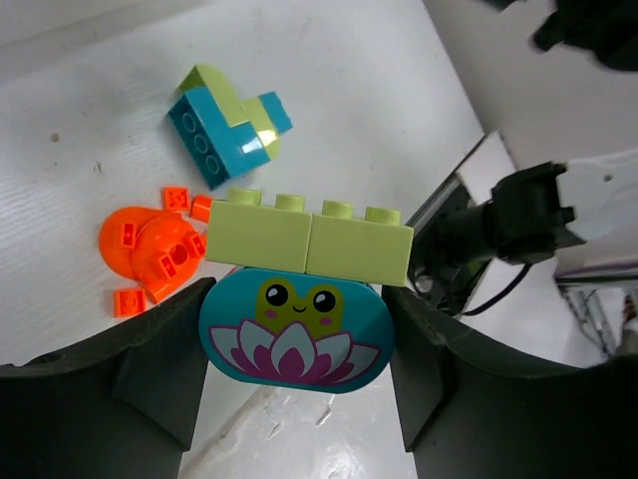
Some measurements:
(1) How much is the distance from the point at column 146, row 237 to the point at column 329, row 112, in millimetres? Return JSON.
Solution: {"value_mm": 234}
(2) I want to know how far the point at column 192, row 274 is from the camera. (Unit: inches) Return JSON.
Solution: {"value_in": 10.1}
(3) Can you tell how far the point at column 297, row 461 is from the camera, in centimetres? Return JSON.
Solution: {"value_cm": 28.5}
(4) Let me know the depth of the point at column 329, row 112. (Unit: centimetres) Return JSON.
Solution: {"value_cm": 39.1}
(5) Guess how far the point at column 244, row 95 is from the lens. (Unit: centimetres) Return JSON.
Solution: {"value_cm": 32.4}
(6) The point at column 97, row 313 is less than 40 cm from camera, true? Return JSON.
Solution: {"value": true}
